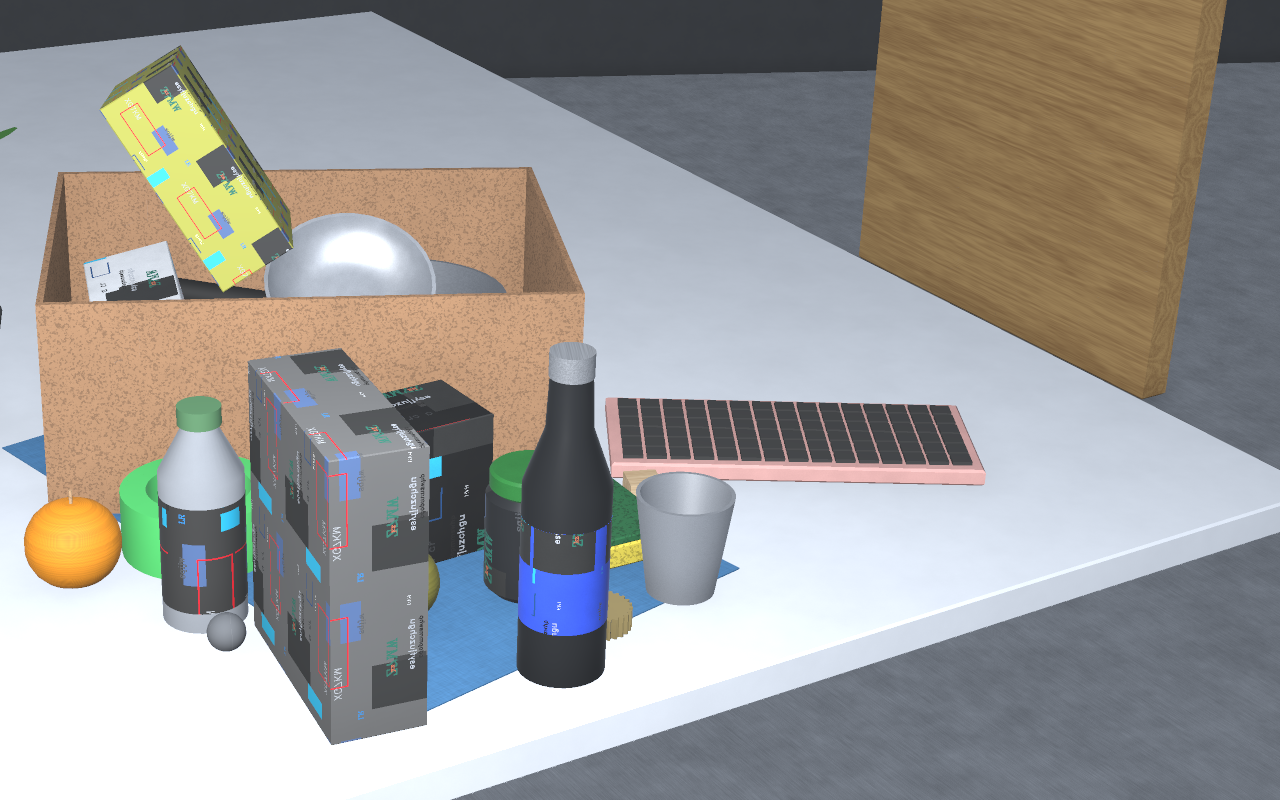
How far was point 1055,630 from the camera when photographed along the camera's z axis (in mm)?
2925

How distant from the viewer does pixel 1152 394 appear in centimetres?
363.5

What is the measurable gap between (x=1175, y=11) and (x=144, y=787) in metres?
2.466

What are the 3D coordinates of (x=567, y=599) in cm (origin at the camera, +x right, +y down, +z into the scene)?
(-4.7, 13.0, 146.6)

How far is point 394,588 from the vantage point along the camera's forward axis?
139.2 centimetres

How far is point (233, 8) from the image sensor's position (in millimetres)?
4933

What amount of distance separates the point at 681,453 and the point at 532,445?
5.30 inches

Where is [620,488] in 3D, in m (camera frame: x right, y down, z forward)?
(-0.015, 0.068, 1.714)

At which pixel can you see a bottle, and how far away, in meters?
(202, 521), 1.503 meters

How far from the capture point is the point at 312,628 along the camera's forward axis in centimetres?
141.8

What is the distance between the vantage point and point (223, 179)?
5.519 ft

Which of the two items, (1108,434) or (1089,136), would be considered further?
(1089,136)

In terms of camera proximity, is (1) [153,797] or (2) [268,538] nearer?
(1) [153,797]

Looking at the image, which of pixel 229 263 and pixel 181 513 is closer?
pixel 181 513

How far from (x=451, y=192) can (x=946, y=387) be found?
46.8 centimetres

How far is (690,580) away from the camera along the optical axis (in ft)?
5.226

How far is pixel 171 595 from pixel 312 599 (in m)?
0.169

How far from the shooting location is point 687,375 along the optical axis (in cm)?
198.5
